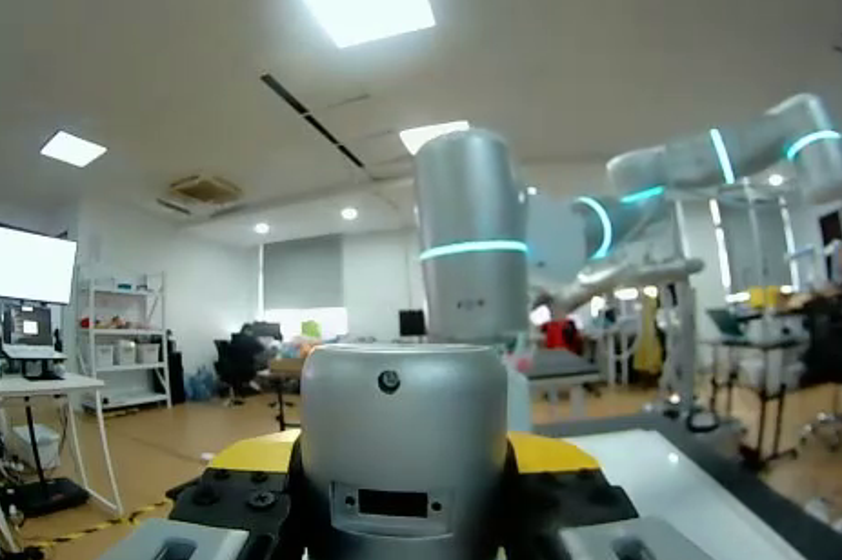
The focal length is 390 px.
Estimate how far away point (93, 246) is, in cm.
348.1
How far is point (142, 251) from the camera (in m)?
4.176
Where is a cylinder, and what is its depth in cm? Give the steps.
Location: (471, 202)
Edge pixels: (421, 238), (524, 233)
Span in the image = √((524 - 421)² + (238 - 233)²) = 103 px
Actual span ≈ 9.1 cm
Depth = focal length × actual span / span in the image = 390 × 9.1 / 103 = 34.5 cm
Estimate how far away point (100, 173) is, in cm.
299.8
